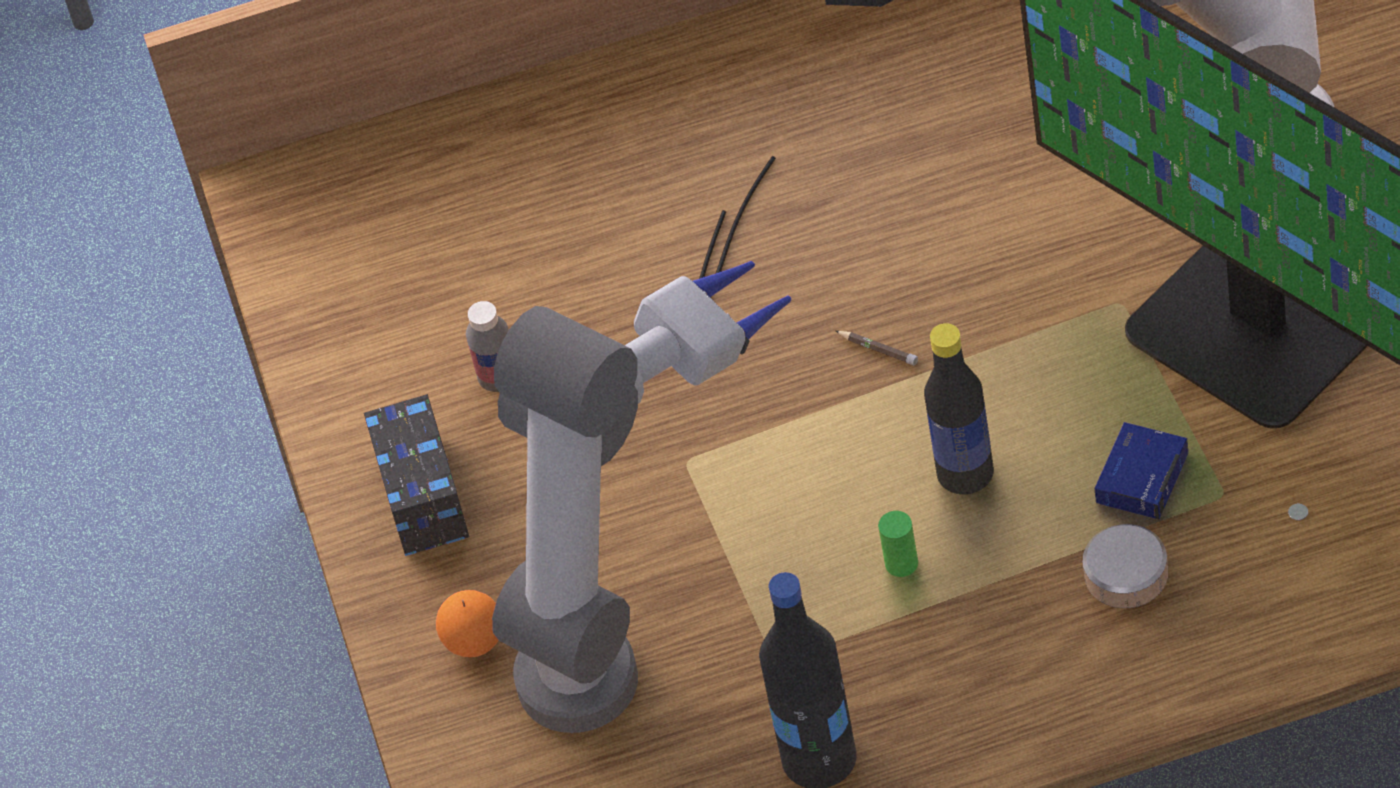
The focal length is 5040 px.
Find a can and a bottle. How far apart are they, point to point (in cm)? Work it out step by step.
Can: pixel (1125, 566), depth ~ 508.9 cm
Bottle: pixel (485, 341), depth ~ 531.0 cm
Gap in the image plane ~ 69.5 cm
Depth gap = 531.0 - 508.9 = 22.1 cm
Straight-line distance = sqrt(gap in the image plane**2 + depth gap**2) = sqrt(69.5**2 + 22.1**2) = 72.9 cm
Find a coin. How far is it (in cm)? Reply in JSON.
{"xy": [1298, 512], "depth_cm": 514.2}
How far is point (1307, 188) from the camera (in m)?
4.99
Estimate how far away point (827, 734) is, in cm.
494.7
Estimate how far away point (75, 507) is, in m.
6.18
